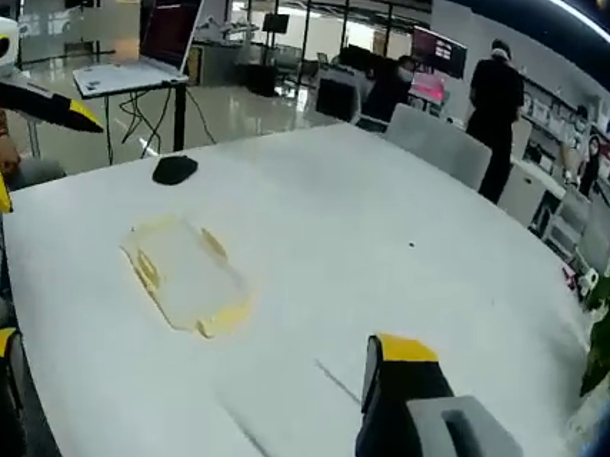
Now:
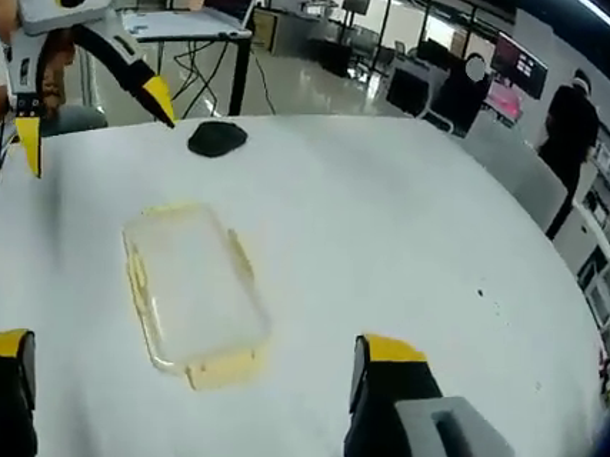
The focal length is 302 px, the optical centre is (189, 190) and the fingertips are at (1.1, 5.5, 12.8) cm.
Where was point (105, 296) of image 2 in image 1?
[119, 288]
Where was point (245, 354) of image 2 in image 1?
[237, 307]
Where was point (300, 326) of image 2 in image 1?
[272, 285]
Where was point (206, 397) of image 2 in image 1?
[216, 341]
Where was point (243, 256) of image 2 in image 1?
[216, 244]
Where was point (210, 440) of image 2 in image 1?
[229, 369]
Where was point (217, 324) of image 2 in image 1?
[210, 292]
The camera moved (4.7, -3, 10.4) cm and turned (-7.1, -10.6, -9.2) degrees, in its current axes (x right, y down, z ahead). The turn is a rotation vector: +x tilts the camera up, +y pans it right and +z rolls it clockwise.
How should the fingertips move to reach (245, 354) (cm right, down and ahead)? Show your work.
Same point in image 1: (237, 307)
Lens distortion: too large to triangulate
Depth by eye ≈ 22.2 cm
Right of the camera ≈ 4.7 cm
Down from the camera ≈ 13.7 cm
From the fingertips = (right, down, depth) − fingertips = (4.7, 13.7, 22.2) − (1.1, 5.5, 12.8) = (3.6, 8.2, 9.4) cm
Between the fingers? no
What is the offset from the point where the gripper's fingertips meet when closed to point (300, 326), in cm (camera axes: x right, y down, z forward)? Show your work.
Same point in image 1: (272, 285)
Lens distortion: too large to triangulate
Depth by eye ≈ 24.5 cm
Right of the camera ≈ 10.3 cm
Down from the camera ≈ 12.6 cm
From the fingertips = (right, down, depth) − fingertips = (10.3, 12.6, 24.5) − (1.1, 5.5, 12.8) = (9.2, 7.1, 11.7) cm
Between the fingers? no
